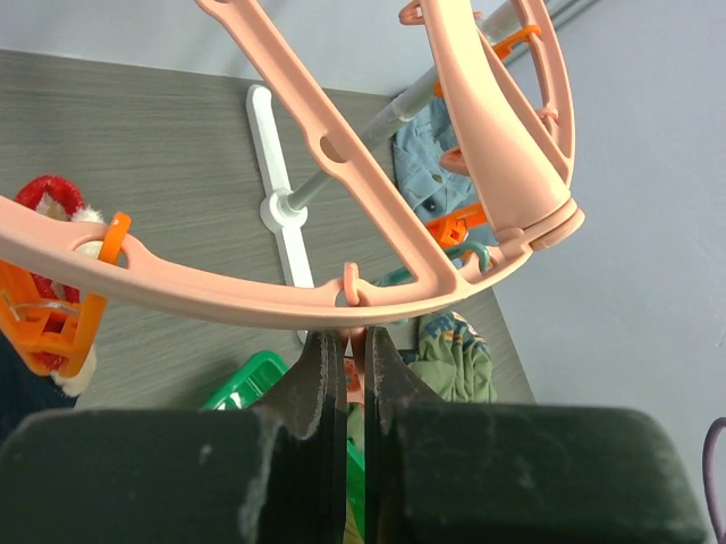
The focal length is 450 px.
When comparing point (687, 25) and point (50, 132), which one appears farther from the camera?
point (687, 25)

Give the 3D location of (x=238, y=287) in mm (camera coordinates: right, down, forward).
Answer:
(-29, 3, 103)

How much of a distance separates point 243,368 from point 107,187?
0.244m

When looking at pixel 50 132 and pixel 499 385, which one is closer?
pixel 50 132

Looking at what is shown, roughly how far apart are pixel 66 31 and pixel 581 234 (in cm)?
79.3

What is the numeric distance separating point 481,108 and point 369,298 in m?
0.092

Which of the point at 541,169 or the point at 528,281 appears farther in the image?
the point at 528,281

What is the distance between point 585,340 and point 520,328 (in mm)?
122

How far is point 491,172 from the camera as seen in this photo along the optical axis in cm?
17.6

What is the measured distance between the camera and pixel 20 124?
43.6 centimetres

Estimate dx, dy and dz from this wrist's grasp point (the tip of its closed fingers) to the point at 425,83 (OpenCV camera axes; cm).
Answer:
(5.6, -18.1, 22.9)

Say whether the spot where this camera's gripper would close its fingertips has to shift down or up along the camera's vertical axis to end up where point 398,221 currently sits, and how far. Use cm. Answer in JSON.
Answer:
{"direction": "up", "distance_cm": 3.5}

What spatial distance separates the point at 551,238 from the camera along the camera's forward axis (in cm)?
18.0

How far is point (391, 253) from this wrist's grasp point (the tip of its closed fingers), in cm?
58.3

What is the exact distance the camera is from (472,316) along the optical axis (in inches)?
32.13

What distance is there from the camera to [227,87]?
614mm

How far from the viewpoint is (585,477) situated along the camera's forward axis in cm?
3.1

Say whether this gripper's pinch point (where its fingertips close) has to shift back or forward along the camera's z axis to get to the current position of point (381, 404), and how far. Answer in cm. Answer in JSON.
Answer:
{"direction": "back", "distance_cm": 7.2}

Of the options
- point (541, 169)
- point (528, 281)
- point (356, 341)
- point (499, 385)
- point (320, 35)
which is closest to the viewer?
point (356, 341)

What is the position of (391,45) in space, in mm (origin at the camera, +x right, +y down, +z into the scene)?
(43, -359, 695)

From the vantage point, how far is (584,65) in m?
0.741

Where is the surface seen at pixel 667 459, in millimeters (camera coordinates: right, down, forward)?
(22, 14, 32)

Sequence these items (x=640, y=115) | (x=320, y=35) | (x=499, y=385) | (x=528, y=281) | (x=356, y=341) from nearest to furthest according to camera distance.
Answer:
(x=356, y=341) → (x=320, y=35) → (x=640, y=115) → (x=499, y=385) → (x=528, y=281)

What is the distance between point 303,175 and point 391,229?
538mm

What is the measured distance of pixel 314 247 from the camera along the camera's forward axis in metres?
0.628

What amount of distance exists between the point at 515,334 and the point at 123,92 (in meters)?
0.771

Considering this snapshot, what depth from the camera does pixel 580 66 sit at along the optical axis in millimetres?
746
